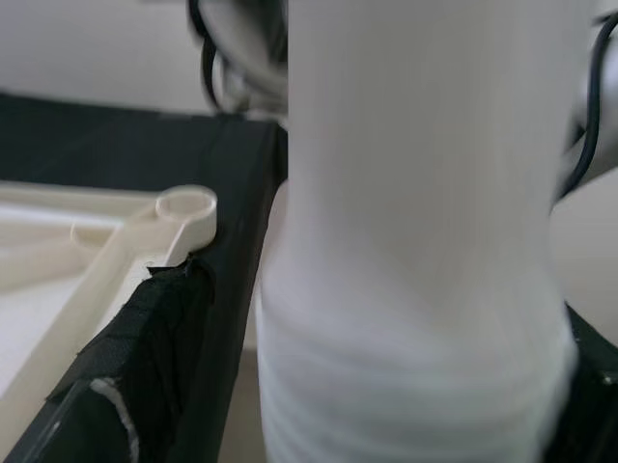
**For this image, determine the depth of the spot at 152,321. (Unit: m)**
Approx. 0.069 meters.

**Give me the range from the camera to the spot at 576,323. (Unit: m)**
Approx. 0.066 meters.

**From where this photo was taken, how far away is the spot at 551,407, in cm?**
Approx. 6.5 centimeters.

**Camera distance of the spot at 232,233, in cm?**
Approx. 37.6 centimeters.

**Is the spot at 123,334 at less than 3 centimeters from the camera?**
Nope.

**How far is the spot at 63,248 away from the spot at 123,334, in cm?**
Approx. 27.8 centimeters.

